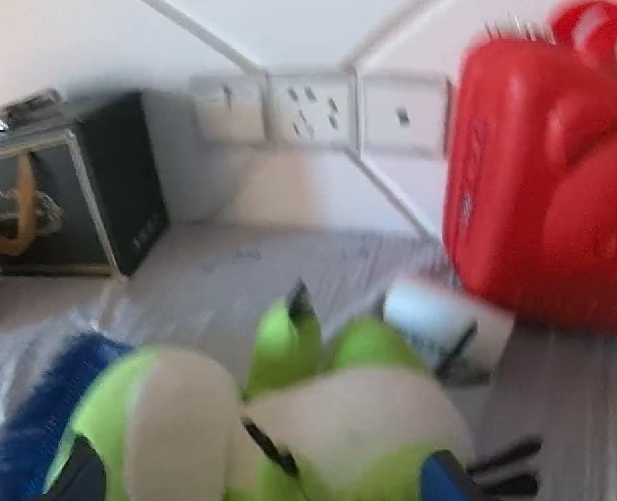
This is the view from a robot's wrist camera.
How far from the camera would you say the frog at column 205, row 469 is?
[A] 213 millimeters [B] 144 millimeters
[B]
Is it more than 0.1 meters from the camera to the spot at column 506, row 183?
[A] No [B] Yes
[B]
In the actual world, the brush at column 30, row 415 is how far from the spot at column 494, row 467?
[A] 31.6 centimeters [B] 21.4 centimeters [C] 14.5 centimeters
[A]
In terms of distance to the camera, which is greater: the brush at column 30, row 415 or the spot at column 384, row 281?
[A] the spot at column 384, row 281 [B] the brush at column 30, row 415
[A]
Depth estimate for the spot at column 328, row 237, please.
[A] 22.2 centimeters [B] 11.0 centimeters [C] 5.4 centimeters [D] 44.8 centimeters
[D]
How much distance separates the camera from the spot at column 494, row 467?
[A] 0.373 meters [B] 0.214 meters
[B]
